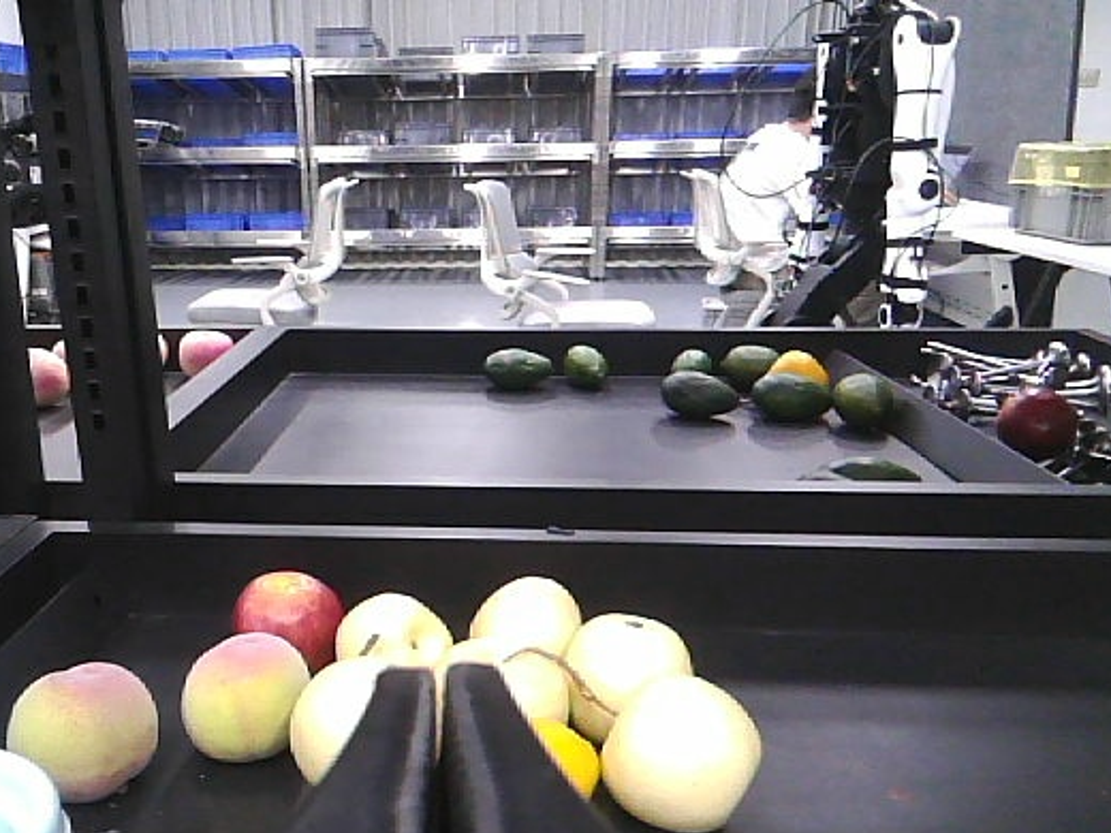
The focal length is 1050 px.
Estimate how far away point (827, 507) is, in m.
0.858
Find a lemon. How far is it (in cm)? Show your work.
Location: (575, 748)
Endpoints: (546, 718), (595, 783)
Span in pixels = √((595 − 546)² + (783 − 718)²) = 81 px
Actual span ≈ 4.1 cm
Depth = focal length × actual span / span in pixels = 1050 × 4.1 / 81 = 53.1 cm
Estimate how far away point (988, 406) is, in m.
1.263
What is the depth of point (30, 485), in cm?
90.1
